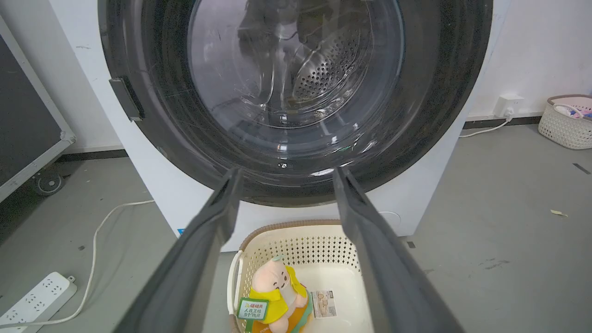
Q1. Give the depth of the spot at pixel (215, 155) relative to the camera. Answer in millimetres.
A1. About 372 mm.

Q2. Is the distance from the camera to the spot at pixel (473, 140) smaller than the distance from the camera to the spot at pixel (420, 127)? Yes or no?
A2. No.

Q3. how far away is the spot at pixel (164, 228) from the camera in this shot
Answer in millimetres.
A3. About 709 mm.

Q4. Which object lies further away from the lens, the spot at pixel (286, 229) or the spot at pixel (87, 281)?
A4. The spot at pixel (87, 281).

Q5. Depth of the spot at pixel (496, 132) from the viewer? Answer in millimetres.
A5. About 985 mm.

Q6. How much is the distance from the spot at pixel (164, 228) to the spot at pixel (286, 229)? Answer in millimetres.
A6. About 443 mm.

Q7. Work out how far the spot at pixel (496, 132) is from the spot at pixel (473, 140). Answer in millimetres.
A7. About 150 mm.

